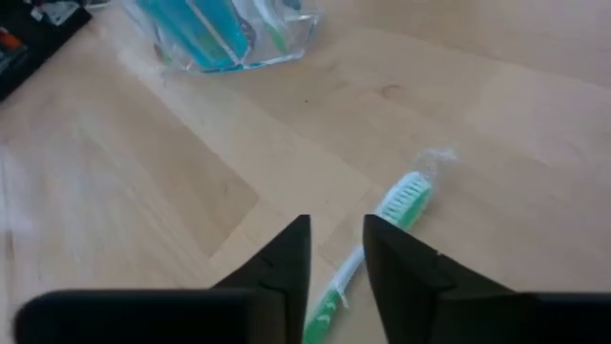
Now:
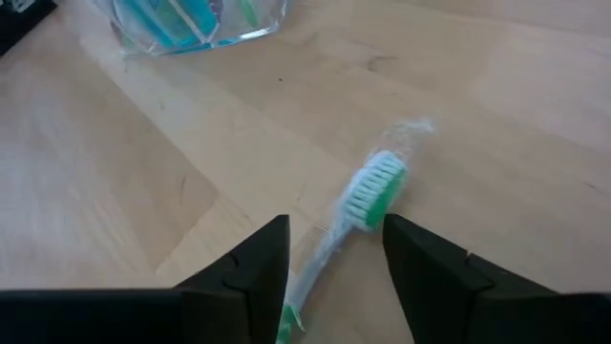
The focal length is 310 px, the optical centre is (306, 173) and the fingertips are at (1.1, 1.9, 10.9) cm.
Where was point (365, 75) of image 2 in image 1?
[382, 102]
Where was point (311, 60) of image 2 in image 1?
[333, 85]
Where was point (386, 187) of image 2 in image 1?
[414, 203]
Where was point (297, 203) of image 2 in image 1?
[329, 209]
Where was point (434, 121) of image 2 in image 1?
[455, 150]
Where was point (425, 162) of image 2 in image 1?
[444, 185]
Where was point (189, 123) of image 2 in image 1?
[228, 136]
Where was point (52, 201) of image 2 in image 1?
[110, 201]
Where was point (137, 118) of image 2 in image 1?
[180, 130]
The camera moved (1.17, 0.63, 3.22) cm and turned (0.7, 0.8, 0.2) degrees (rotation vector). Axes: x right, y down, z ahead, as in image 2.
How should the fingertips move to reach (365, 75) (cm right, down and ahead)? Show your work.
Same point in image 1: (382, 102)
Lens distortion: small
Corrected for the turn = (382, 102) rotated by (-0.7, -0.8, -0.2) degrees = (377, 106)
Shift in y = 106 − 75 = 31 px
Pixels from centre = 106 − 173 = -67 px
Depth = (focal length × move down − pixels from centre × move ahead) ÷ shift = (310 × 0.63 − (-67) × 3.22) ÷ 31 = (195.3 − (-215.74)) ÷ 31 = 411.04 ÷ 31 = 13.3 cm
Right of the camera = (x − centre x) × depth ÷ focal length = (365 − 306) × 13.3 ÷ 310 = 2.5 cm
Down from the camera = (y − centre y) × depth ÷ focal length = (75 − 173) × 13.3 ÷ 310 = -4.2 cm
Offset = (right, down, depth) − fingertips = (2.5, -4.2, 13.3) − (1.1, 1.9, 10.9) = (1.4, -6.1, 2.4) cm
Is that point where the fingertips would close? no
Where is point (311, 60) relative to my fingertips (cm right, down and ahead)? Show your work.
Same point in image 1: (333, 85)
Lens distortion: small
Corrected for the turn = (333, 85) rotated by (-0.7, -0.8, -0.2) degrees = (328, 89)
Shift in y = 89 − 60 = 29 px
Pixels from centre = 89 − 173 = -84 px
Depth = (focal length × move down − pixels from centre × move ahead) ÷ shift = (310 × 0.63 − (-84) × 3.22) ÷ 29 = (195.3 − (-270.48)) ÷ 29 = 465.78 ÷ 29 = 16.1 cm
Right of the camera = (x − centre x) × depth ÷ focal length = (311 − 306) × 16.1 ÷ 310 = 0.3 cm
Down from the camera = (y − centre y) × depth ÷ focal length = (60 − 173) × 16.1 ÷ 310 = -5.9 cm
Offset = (right, down, depth) − fingertips = (0.3, -5.9, 16.1) − (1.1, 1.9, 10.9) = (-0.8, -7.8, 5.2) cm
Is that point where the fingertips would close? no
